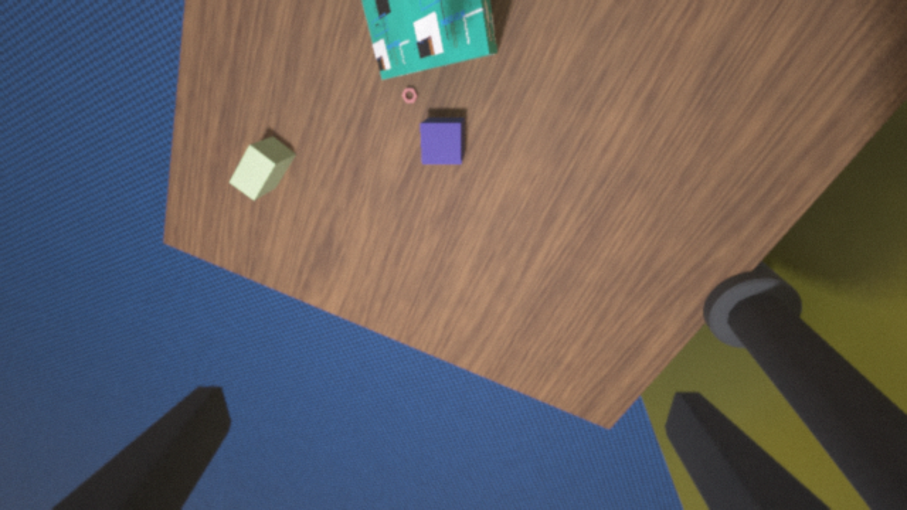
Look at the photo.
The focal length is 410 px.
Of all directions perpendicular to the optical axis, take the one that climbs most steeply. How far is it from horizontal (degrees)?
27
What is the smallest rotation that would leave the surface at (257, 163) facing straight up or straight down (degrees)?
1
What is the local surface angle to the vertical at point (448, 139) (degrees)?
90
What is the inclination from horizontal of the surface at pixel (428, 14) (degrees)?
56
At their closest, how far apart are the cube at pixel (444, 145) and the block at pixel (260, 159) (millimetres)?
146
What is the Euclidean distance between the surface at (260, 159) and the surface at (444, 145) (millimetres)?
184
